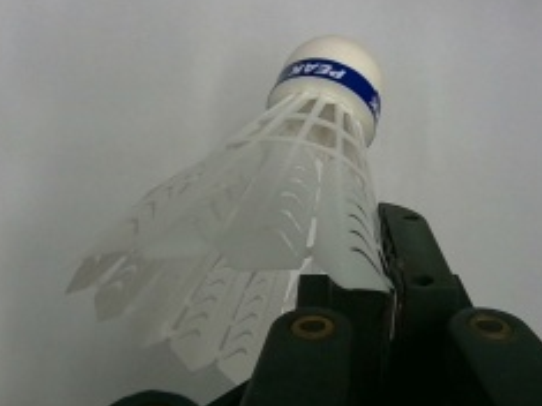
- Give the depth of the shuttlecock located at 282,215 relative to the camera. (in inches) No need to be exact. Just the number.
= 4
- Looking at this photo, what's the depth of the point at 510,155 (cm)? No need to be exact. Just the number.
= 18
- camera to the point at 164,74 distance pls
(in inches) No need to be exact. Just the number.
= 7
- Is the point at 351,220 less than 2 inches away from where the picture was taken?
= no
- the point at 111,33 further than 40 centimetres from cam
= no
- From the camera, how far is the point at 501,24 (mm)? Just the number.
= 191
